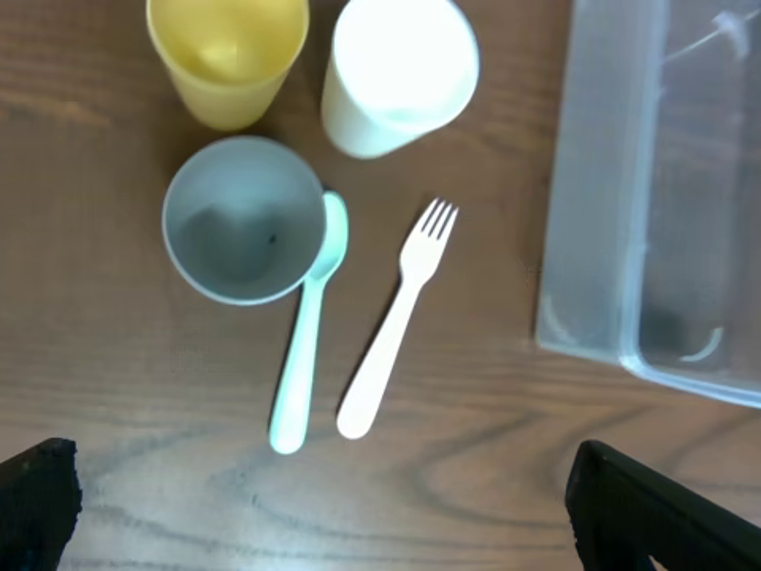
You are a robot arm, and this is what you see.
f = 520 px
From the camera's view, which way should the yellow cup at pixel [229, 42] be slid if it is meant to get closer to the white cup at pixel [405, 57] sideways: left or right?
Right
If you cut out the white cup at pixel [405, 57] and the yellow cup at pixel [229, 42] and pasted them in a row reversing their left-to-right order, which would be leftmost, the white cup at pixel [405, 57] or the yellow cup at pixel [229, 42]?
The white cup
